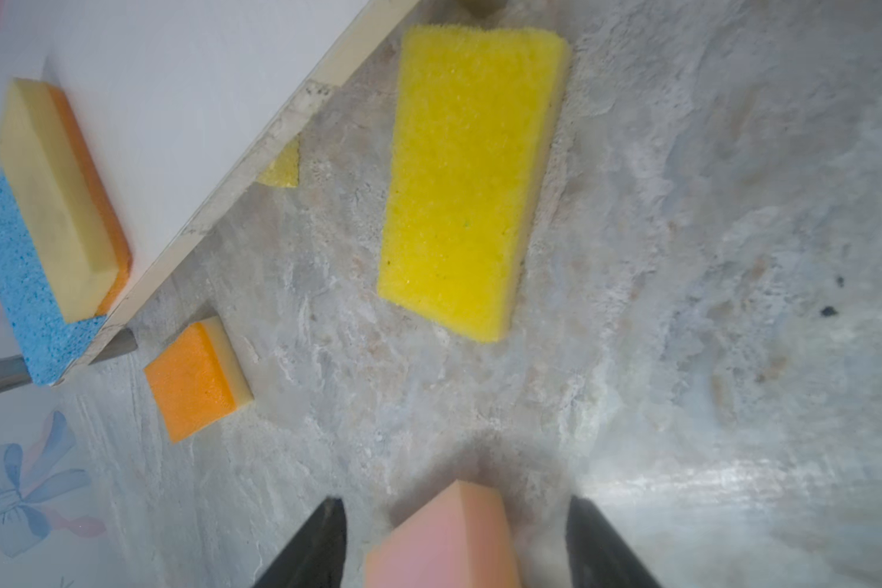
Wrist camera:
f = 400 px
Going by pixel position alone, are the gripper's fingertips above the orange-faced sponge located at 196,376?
no
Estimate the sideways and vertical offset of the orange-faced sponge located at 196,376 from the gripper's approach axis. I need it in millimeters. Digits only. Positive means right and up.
(-200, -107)
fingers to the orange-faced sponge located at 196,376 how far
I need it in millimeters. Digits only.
297
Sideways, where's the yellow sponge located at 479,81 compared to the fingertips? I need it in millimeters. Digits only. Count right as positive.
+11
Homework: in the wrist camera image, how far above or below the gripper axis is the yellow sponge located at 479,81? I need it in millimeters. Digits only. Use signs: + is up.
+87
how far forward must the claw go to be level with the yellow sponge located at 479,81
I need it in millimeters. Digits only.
111
